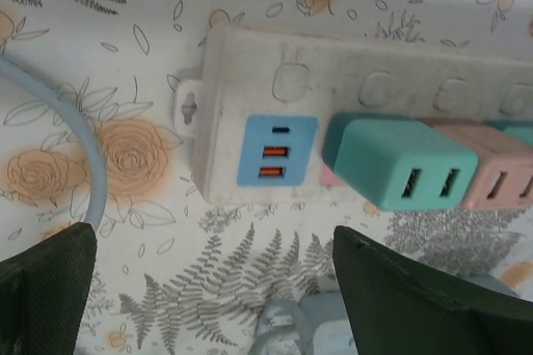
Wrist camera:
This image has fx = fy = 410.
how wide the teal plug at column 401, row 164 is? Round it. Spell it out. Five centimetres
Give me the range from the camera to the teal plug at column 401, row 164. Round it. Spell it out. Fifteen centimetres
